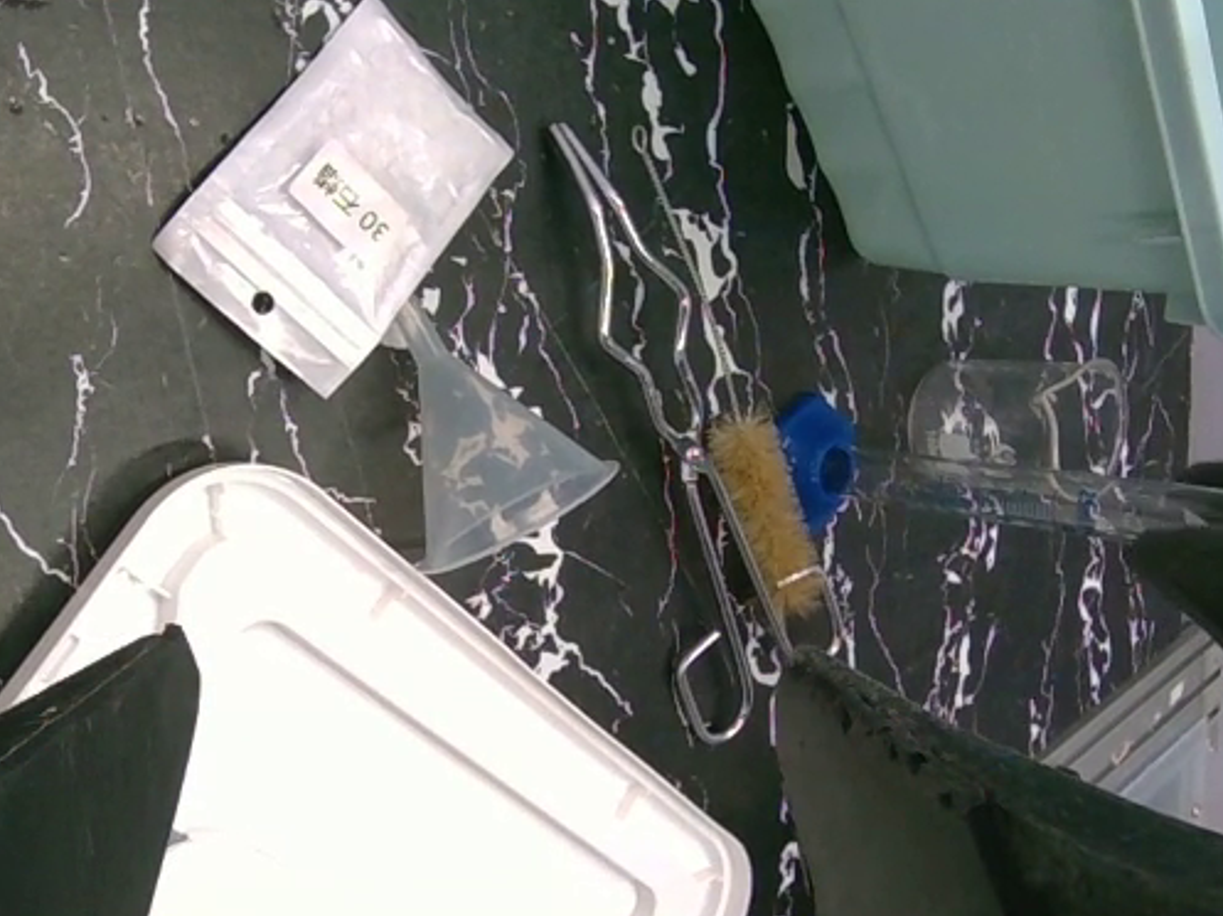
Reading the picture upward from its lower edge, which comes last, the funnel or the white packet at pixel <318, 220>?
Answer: The white packet.
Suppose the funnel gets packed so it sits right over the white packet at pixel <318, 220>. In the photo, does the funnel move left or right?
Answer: Left.
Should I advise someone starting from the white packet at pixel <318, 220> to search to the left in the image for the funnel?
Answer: No.
